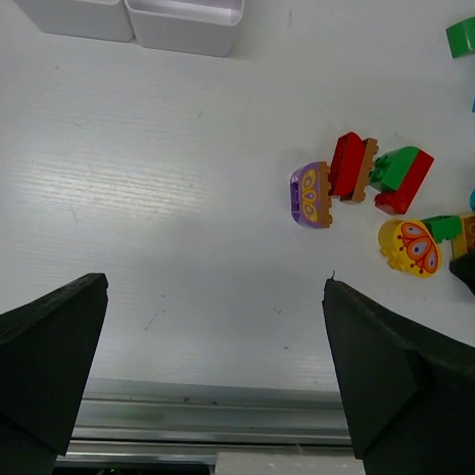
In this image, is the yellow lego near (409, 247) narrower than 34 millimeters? Nope
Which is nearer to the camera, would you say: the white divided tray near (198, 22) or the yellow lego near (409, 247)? The white divided tray
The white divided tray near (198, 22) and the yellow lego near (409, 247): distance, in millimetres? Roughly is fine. Around 283 millimeters
